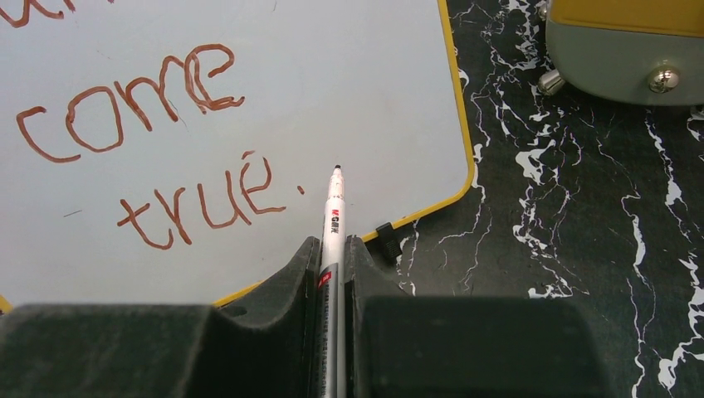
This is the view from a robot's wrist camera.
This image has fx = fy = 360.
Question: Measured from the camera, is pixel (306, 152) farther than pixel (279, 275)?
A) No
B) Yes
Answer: B

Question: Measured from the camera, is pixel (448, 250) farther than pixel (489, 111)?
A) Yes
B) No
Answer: B

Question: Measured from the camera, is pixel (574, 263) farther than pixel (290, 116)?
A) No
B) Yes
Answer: B

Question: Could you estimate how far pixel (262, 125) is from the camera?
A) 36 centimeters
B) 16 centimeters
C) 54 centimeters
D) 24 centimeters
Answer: D

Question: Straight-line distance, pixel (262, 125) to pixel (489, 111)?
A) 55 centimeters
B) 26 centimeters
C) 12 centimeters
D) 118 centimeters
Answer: B

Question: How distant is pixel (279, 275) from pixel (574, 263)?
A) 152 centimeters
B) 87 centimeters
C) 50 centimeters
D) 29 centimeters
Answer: D

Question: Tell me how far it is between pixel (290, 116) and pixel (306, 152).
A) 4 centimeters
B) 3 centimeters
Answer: B

